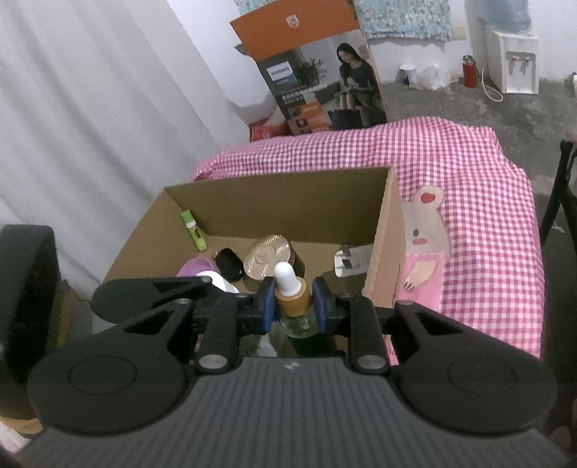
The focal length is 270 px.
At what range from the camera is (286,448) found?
0.110 ft

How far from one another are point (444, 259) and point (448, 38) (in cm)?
156.3

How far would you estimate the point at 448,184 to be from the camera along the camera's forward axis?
0.31 m

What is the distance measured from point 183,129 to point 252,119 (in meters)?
0.42

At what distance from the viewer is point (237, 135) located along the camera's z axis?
1.54 meters

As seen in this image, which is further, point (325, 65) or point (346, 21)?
point (325, 65)

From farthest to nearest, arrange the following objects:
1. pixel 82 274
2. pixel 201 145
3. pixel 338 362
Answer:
1. pixel 201 145
2. pixel 82 274
3. pixel 338 362

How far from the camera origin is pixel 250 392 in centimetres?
4.8

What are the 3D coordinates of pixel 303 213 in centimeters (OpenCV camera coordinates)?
(1.0, -0.9, 30.8)

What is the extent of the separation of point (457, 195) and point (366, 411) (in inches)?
12.63

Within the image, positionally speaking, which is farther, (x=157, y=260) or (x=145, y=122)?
(x=145, y=122)

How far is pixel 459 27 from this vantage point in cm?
101.5

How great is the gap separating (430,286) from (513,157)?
99.1 cm

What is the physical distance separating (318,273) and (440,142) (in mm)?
274

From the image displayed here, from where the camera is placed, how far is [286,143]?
1.607 ft

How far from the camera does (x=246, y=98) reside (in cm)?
147.1

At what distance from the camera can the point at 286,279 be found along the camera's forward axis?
0.416 ft

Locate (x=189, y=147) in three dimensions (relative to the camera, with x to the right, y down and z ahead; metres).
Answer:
(-0.593, -0.415, 1.407)

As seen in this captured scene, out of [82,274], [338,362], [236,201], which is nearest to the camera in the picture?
[338,362]

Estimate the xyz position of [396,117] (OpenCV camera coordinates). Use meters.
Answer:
(0.517, -0.530, 1.240)

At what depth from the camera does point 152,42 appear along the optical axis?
108.6cm

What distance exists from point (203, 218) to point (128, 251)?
0.423ft

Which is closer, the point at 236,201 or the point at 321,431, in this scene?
the point at 321,431
